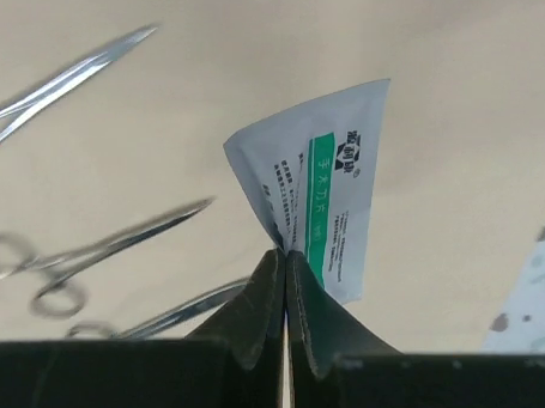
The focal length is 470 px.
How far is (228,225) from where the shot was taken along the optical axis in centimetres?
23.8

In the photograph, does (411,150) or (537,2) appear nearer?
(537,2)

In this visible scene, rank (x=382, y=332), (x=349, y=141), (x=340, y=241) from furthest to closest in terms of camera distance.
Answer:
1. (x=382, y=332)
2. (x=340, y=241)
3. (x=349, y=141)

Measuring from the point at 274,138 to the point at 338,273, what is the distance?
0.203 feet

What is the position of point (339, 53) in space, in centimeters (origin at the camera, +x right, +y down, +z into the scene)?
(2.7, -6.0, 18.5)

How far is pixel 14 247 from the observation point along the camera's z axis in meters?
0.24

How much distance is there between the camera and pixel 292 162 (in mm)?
121

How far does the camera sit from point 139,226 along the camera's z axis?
0.24 meters

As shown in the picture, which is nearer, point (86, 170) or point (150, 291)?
point (86, 170)

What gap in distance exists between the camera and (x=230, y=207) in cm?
23.1

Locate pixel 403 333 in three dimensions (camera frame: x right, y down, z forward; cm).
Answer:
(8.5, 8.4, 30.3)

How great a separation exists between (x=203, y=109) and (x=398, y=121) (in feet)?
0.28

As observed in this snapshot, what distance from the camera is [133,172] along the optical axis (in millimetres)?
216

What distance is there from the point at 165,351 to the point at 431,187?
0.702 feet

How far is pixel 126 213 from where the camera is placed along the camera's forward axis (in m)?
0.23

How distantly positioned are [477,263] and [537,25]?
0.444 feet

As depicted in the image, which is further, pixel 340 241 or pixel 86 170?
pixel 86 170

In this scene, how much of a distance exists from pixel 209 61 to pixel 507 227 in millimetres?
178

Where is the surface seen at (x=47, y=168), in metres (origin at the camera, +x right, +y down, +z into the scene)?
(-0.100, -0.016, 0.212)

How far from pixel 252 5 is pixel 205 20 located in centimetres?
1.8

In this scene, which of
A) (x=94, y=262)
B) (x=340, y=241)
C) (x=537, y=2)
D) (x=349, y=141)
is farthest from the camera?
(x=94, y=262)

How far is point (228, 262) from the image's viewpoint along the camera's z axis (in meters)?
0.26

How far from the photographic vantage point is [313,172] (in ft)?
0.41
